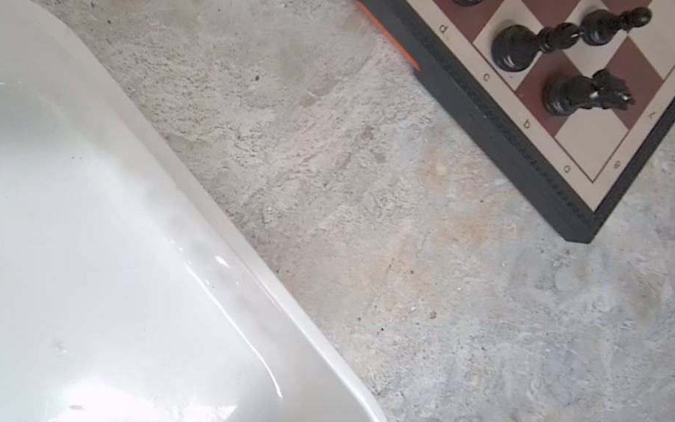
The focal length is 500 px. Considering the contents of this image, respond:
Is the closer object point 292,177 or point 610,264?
point 292,177

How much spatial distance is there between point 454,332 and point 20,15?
25.1cm

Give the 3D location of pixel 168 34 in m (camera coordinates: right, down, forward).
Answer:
(-0.074, -0.073, 0.207)

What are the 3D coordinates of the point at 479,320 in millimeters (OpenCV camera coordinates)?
(68, 54, 301)

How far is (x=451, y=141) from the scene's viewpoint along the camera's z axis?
0.283 m

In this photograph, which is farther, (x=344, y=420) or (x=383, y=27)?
(x=383, y=27)

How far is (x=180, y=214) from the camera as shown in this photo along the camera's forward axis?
21.4 centimetres

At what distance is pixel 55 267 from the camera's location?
0.189 m

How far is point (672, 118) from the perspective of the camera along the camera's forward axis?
12.72 inches

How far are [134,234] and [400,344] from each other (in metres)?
0.148

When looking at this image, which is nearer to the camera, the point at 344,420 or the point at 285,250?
the point at 344,420

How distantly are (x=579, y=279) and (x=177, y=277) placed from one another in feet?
0.737

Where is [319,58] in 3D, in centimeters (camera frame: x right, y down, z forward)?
(-1.1, -6.7, 24.4)

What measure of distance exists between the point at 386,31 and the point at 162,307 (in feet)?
0.527

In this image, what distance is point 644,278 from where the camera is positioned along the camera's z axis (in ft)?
1.152

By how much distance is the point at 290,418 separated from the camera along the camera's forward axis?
251mm

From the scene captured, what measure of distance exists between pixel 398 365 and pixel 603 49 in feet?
0.582

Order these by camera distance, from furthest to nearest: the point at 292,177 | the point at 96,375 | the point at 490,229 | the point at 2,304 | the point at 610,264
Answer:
the point at 610,264
the point at 490,229
the point at 292,177
the point at 96,375
the point at 2,304

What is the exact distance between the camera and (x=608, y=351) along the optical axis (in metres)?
0.344

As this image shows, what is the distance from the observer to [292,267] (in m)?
0.246

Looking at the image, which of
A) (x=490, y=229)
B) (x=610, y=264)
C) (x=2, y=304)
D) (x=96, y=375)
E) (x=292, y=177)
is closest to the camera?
(x=2, y=304)

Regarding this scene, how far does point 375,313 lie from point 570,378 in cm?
12.7

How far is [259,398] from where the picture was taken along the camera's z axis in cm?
24.3
